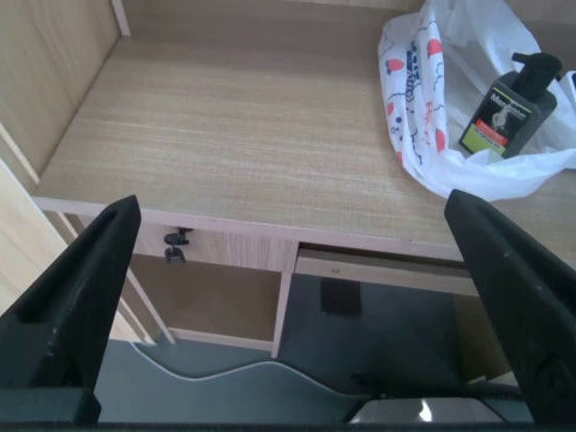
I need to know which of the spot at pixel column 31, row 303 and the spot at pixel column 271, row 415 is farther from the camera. the spot at pixel column 271, row 415
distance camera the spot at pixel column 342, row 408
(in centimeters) 99.9 centimeters
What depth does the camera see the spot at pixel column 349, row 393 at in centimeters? 102.1 centimeters
